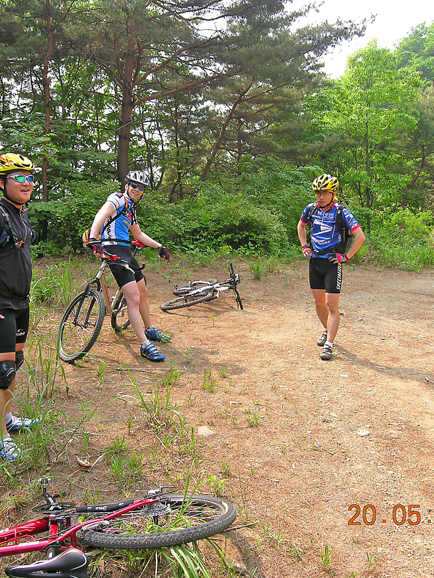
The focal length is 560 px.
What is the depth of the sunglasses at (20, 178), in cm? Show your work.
Endpoints: (6, 177), (34, 177)
Physical size ~ 16.2 cm
Apparent size = 34 - 6 = 28 px
Distance = focal length * physical size / apparent size = 560 * 16.2 / 28 = 324.0 cm
